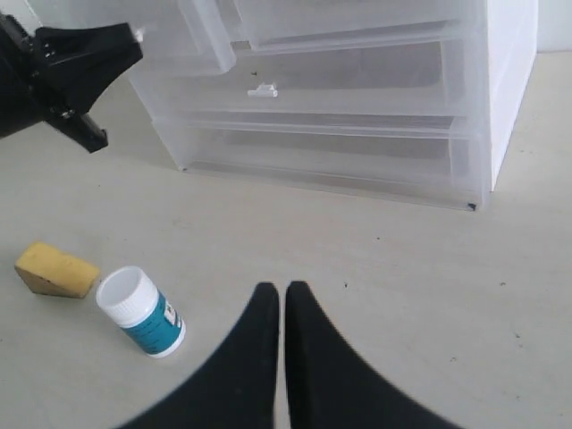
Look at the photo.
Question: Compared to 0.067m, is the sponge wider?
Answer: no

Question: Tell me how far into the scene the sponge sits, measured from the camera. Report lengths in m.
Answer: 0.425m

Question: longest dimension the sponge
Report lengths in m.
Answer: 0.072m

